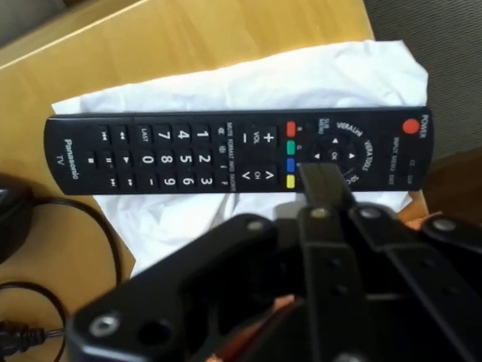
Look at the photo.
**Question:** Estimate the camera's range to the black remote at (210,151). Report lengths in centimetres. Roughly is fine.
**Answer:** 25

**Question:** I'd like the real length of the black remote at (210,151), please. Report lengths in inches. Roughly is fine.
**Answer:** 8

